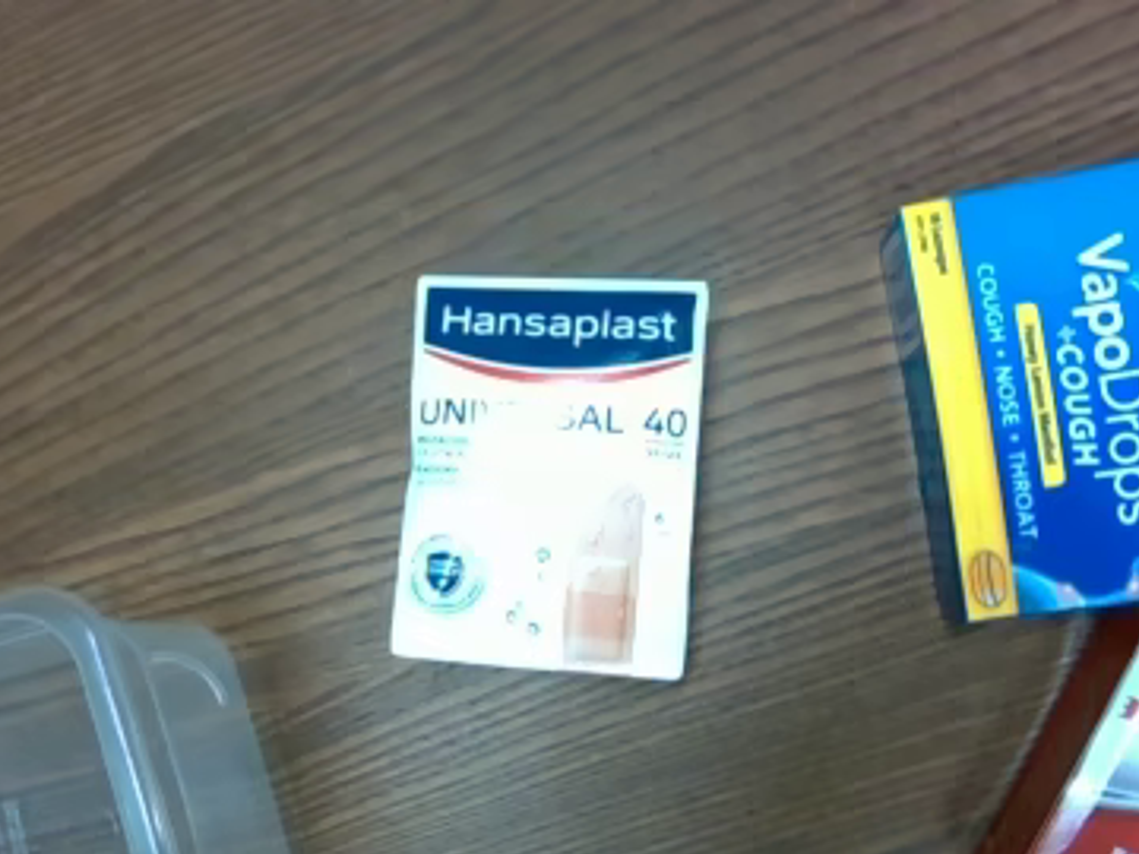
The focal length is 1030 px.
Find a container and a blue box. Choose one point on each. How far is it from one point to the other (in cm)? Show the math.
Container: pixel (11, 754), depth ~ 34.6 cm
Blue box: pixel (1077, 279), depth ~ 25.8 cm
Difference across the image ~ 33.6 cm
Depth difference = 34.6 - 25.8 = 8.8 cm
Total distance = sqrt(difference across the image**2 + depth difference**2) = sqrt(33.6**2 + 8.8**2) = 34.7 cm
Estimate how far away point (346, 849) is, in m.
0.324
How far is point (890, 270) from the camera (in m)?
0.285
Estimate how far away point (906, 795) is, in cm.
29.0
